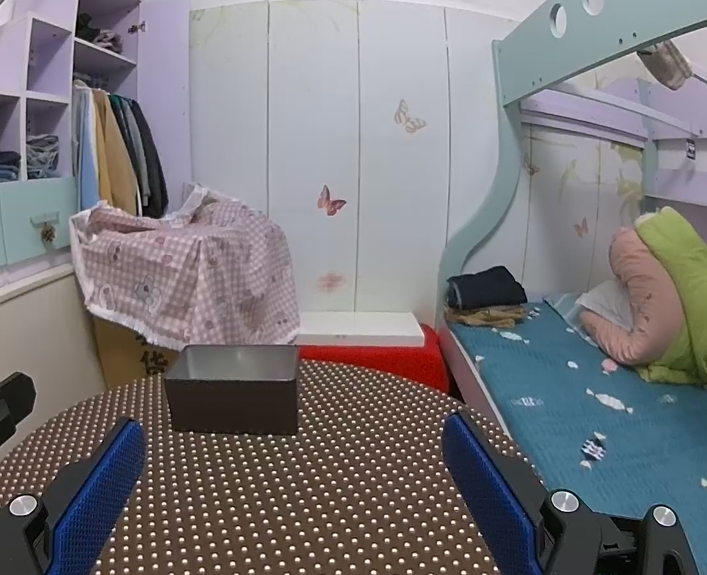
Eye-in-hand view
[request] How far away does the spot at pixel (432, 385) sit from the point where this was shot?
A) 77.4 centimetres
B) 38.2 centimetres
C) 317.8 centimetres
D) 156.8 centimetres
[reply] D) 156.8 centimetres
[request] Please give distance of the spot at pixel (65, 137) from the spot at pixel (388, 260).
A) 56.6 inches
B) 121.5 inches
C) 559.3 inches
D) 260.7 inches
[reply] A) 56.6 inches
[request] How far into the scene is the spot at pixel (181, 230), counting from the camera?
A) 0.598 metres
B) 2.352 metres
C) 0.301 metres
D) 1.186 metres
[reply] D) 1.186 metres
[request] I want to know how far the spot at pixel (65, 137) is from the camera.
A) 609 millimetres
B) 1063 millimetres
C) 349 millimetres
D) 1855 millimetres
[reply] B) 1063 millimetres
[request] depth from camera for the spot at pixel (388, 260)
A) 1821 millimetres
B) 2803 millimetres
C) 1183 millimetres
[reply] A) 1821 millimetres
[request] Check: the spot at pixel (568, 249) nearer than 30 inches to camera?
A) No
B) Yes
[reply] A) No
